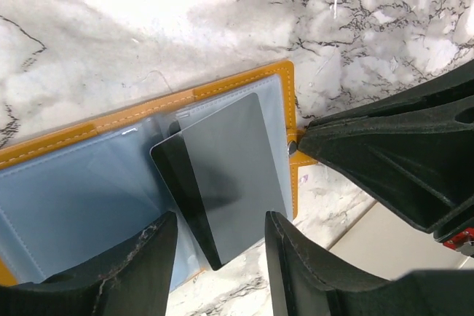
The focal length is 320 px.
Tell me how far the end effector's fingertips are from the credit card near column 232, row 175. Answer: about 2.2 cm
